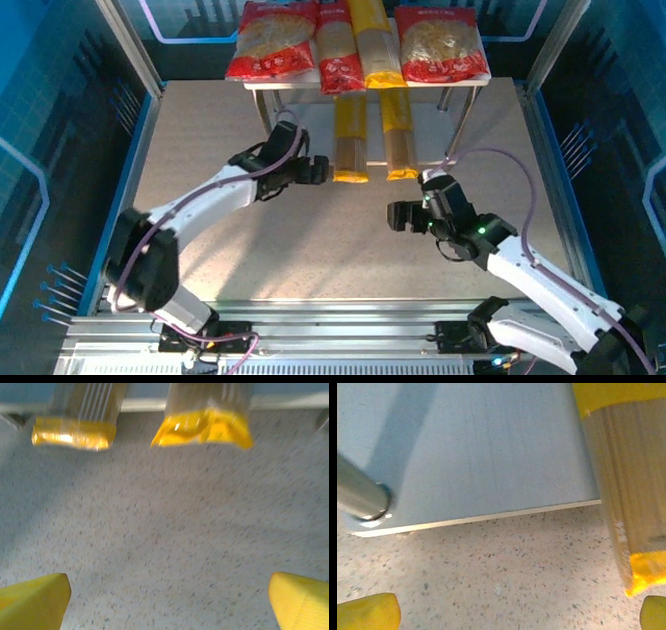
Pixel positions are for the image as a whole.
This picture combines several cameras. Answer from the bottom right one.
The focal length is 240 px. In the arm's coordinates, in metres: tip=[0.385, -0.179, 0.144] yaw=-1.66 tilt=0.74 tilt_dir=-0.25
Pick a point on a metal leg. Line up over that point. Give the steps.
Metal leg: pixel (346, 487)
Spot straight below the gripper: (498, 592)
Gap right in the image ≈ -0.084 m
Gap up in the image ≈ 0.054 m
Image right, in the arm's axes = (cos(yaw), sin(yaw)) = (cos(-1.66), sin(-1.66)) = (-0.089, -0.996)
Image up, in the arm's axes = (-sin(yaw), cos(yaw)) = (0.996, -0.089)
Move = gap right × image right + gap up × image up = -0.084 × (-0.089, -0.996) + 0.054 × (0.996, -0.089) = (0.061, 0.079) m
Target = tip + move = (0.385, -0.179) + (0.061, 0.079) = (0.446, -0.100) m
Length of the move = √(0.061² + 0.079²) = 0.100 m
Already lined up (within 0.02 m)? 0.100 ≥ 0.02, so no
